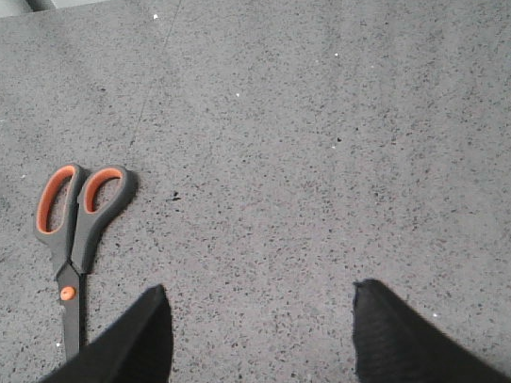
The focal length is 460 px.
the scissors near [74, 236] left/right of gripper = Left.
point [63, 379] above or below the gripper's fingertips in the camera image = Below.
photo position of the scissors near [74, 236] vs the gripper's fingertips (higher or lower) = Higher.
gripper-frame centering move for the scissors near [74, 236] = 137 millimeters left, 80 millimeters down.
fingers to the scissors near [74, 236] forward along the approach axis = 212 millimeters.
